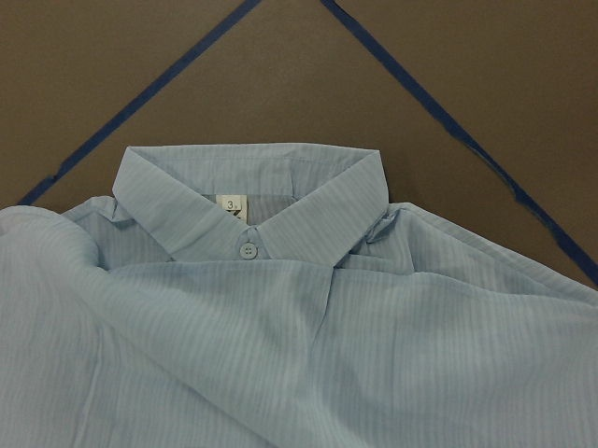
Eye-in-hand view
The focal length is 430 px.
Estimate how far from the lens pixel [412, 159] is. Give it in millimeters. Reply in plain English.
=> Measured from the camera, pixel [412, 159] is 317 millimeters away.
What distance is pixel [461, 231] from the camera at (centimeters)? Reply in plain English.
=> The depth of pixel [461, 231] is 30.1 centimeters.
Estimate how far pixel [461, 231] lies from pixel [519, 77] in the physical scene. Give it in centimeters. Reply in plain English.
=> The direct distance between pixel [519, 77] and pixel [461, 231] works out to 12.1 centimeters.
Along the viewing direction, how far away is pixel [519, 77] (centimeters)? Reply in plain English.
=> Seen from the camera, pixel [519, 77] lies at a depth of 31.3 centimeters.
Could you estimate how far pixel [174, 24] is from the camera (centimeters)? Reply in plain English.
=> Pixel [174, 24] appears at a camera distance of 35.5 centimeters.
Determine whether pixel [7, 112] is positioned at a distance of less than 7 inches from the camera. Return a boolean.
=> False
